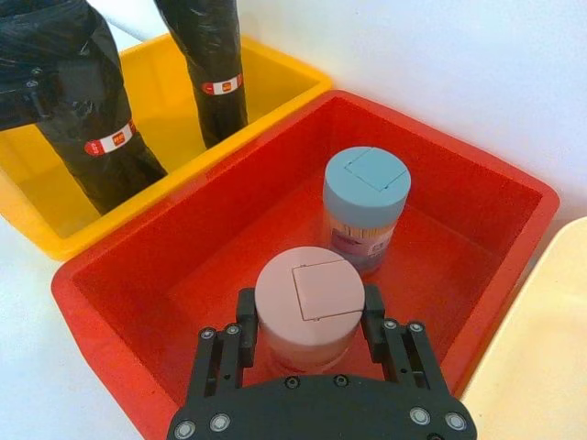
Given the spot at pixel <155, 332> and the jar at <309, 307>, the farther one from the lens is the spot at pixel <155, 332>.
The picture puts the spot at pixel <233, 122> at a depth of 30.4 centimetres.
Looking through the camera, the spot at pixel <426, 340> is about 13.3 centimetres away.
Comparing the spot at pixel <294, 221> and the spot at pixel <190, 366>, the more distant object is the spot at pixel <294, 221>.
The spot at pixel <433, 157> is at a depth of 25.4 centimetres.
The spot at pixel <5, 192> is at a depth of 21.0 centimetres.
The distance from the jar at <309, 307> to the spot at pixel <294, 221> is 14.6 centimetres.
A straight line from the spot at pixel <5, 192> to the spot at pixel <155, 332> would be 12.2 centimetres long.
